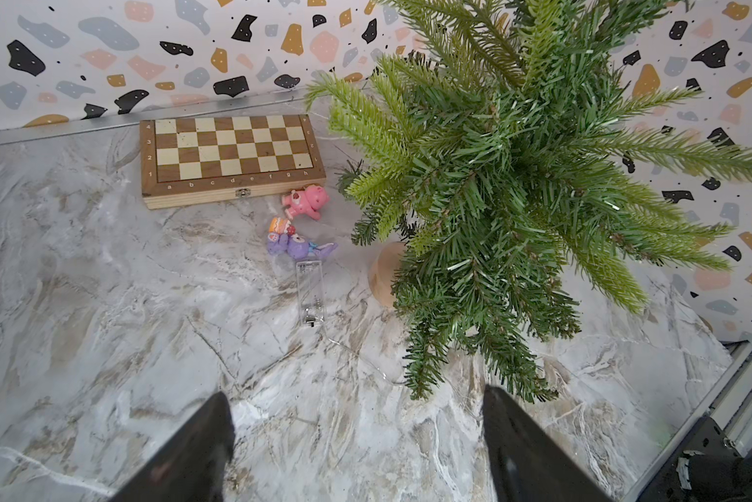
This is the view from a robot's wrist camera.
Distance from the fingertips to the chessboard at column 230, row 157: 43cm.
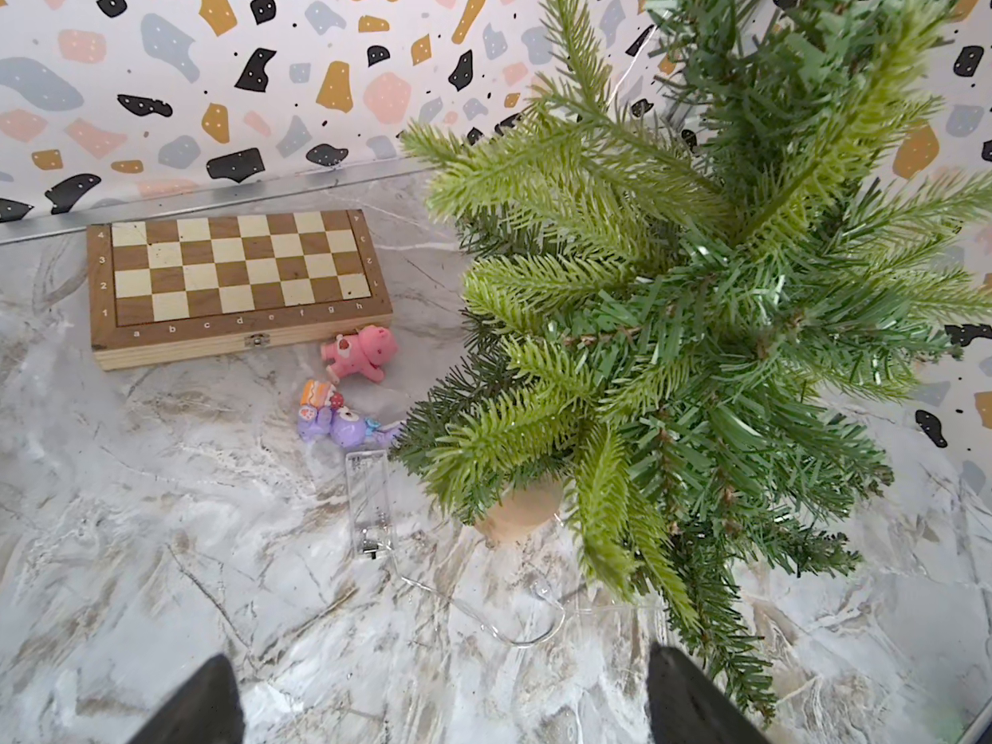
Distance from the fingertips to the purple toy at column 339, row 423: 35cm.
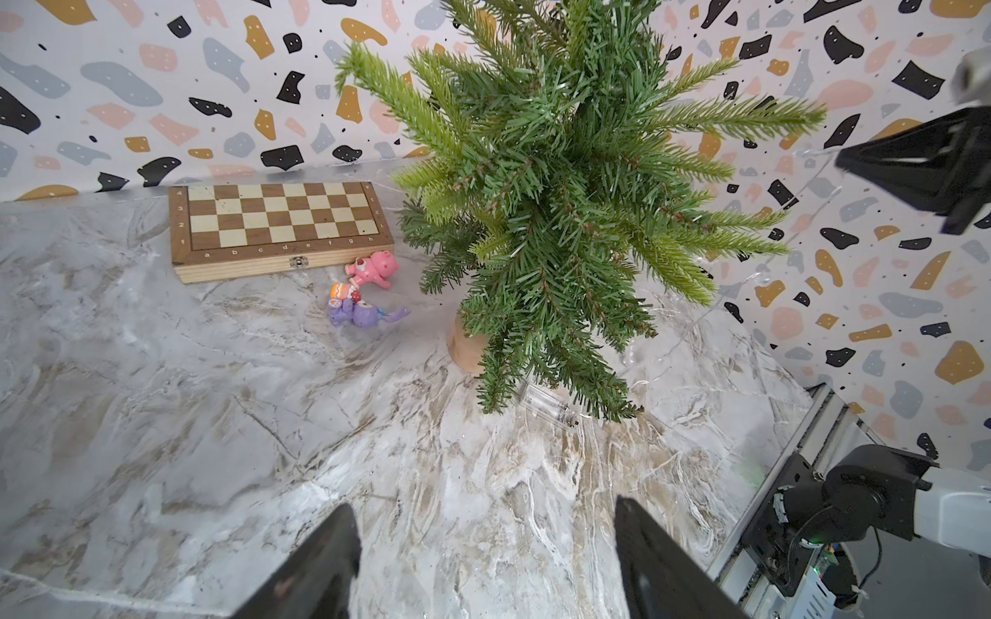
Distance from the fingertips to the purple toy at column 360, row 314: 35cm.
